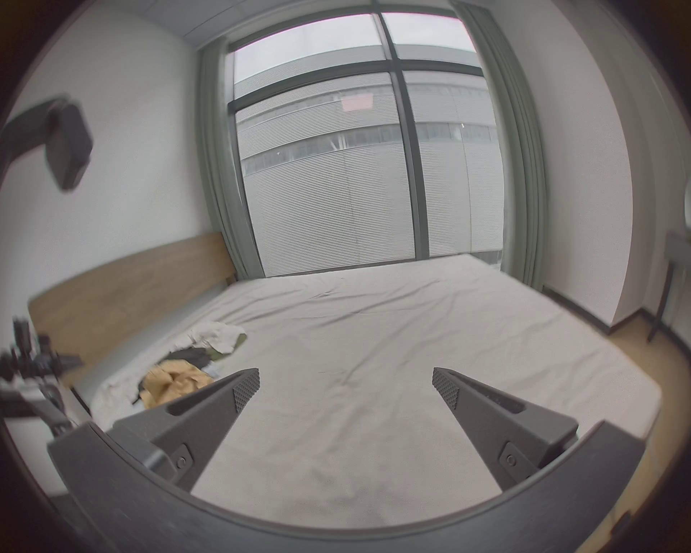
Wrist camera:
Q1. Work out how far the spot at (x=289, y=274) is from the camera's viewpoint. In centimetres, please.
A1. I'd estimate 161.0 cm.

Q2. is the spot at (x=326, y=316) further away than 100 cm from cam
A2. No.

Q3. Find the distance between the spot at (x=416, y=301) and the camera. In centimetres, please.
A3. Roughly 76.2 cm.

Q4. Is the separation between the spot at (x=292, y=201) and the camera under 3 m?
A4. Yes.

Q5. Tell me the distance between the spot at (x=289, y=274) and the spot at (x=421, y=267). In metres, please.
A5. 1.087 m

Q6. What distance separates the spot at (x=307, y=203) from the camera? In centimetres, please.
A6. It's 143.1 cm away.

